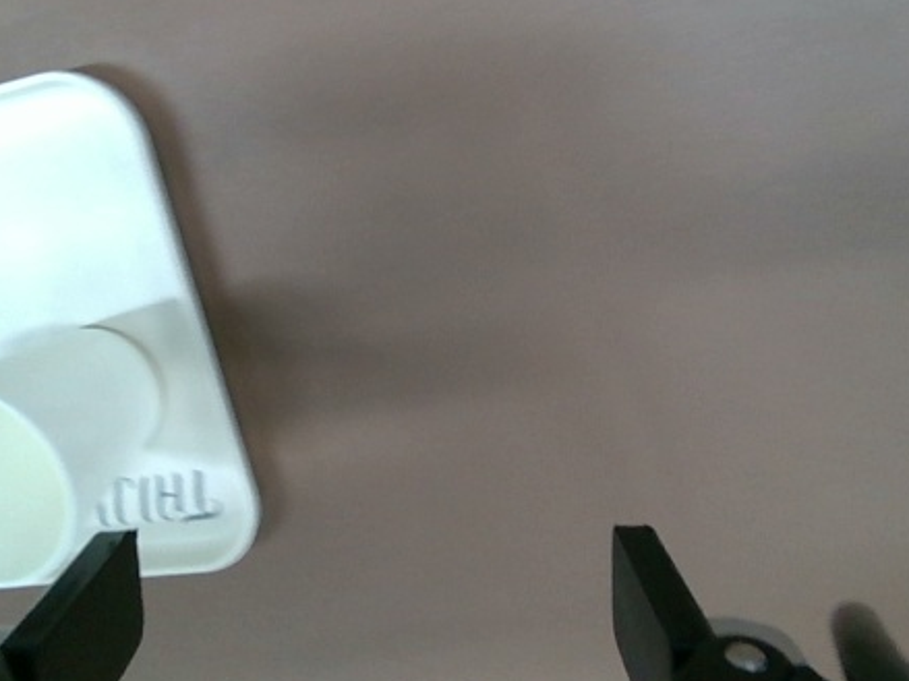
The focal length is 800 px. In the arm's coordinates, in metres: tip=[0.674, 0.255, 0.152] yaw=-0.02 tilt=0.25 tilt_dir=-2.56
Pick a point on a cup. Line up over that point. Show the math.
Cup: at (13, 514)
Where the gripper would land: (480, 303)
Gap right in the picture ≈ -0.160 m
Gap up in the picture ≈ -0.065 m
Picture right, in the arm's axes = (cos(yaw), sin(yaw)) = (cos(-0.02), sin(-0.02)) = (1.000, -0.020)
Picture up, in the arm's axes = (-sin(yaw), cos(yaw)) = (0.020, 1.000)
Move = gap right × picture right + gap up × picture up = -0.160 × (1.000, -0.020) + (-0.065) × (0.020, 1.000) = (-0.161, -0.062) m
Goal = tip + move = (0.674, 0.255) + (-0.161, -0.062) = (0.513, 0.193) m
Distance to move = √((-0.161)² + (-0.062)²) = 0.173 m
Lined up to begin with (within 0.02 m)? 0.173 ≥ 0.02, so no
